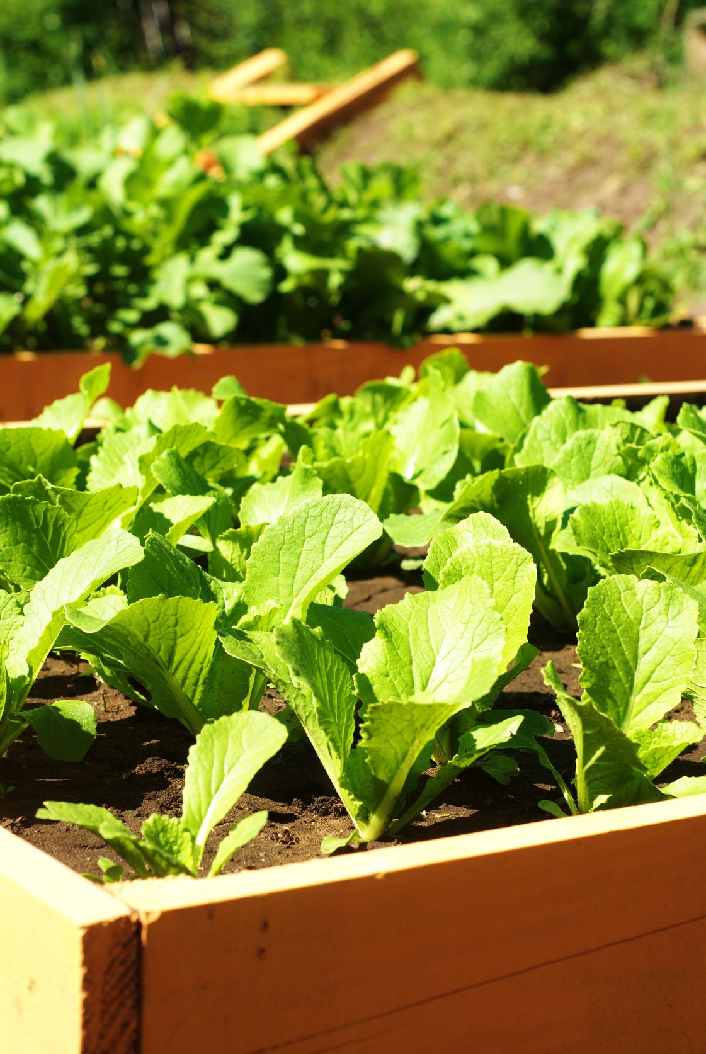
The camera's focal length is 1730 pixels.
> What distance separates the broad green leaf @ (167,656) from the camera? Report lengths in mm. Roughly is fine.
1067
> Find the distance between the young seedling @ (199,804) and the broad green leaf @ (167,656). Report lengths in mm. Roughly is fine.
129
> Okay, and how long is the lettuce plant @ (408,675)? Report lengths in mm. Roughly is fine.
214
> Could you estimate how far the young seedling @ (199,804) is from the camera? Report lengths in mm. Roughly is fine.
966
